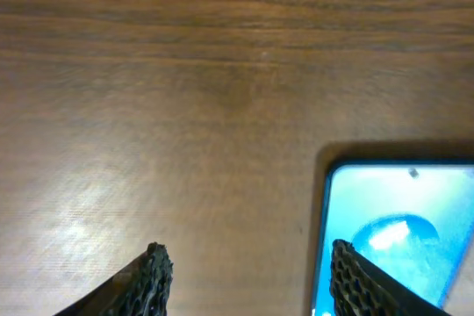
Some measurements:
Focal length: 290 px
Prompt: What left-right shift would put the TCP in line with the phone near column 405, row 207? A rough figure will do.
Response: It comes to 0.07 m right.

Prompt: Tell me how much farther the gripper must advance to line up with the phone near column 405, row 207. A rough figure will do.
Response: Still 0.04 m.

